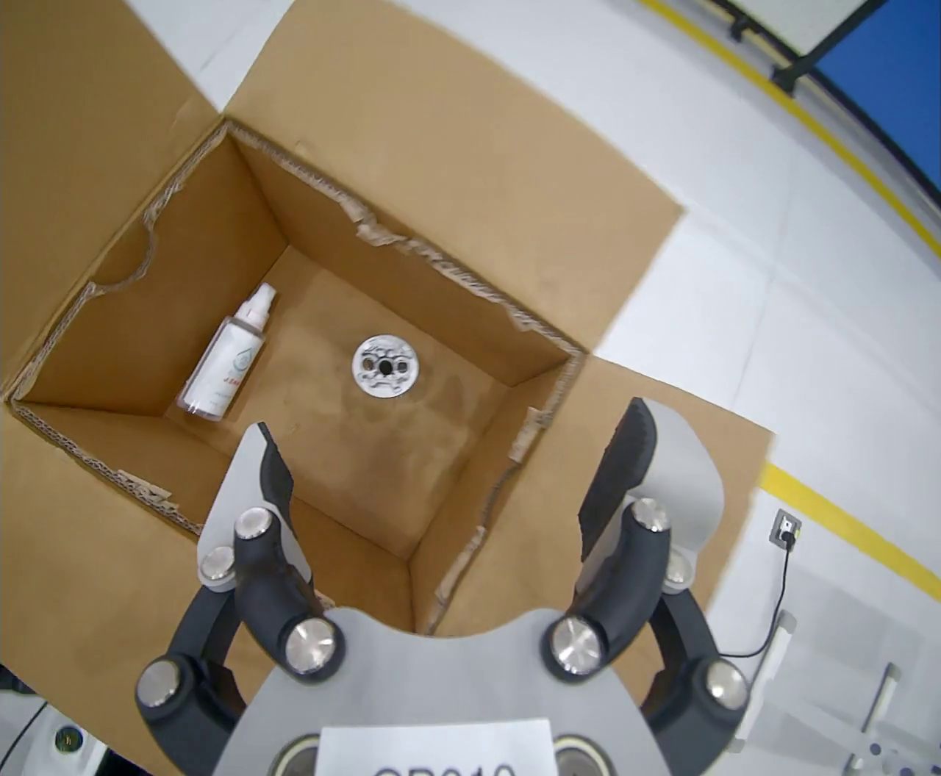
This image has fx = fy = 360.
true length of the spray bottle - 137 millimeters
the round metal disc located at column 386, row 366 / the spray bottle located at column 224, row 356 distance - 146 millimeters
